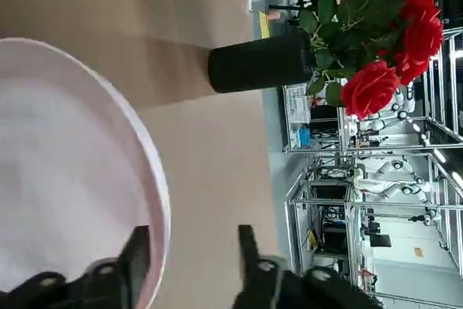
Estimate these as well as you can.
- Gripper needs to face the plate @ (48, 168). What's the shift across and up/down (m)? A rough figure will do. Positive means right and up.
= [-0.10, 0.03]
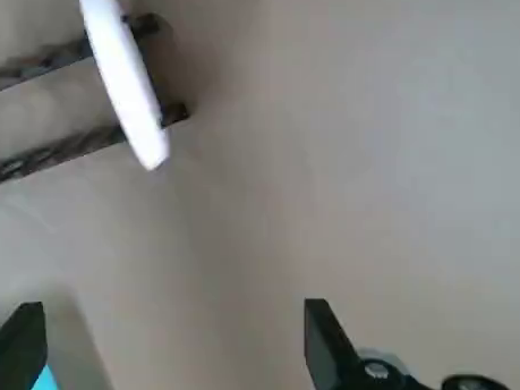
- Gripper needs to face the plate @ (125, 76). What's the shift across and up/down (m)? A rough figure will do. Positive means right and up.
= [-0.05, 0.09]
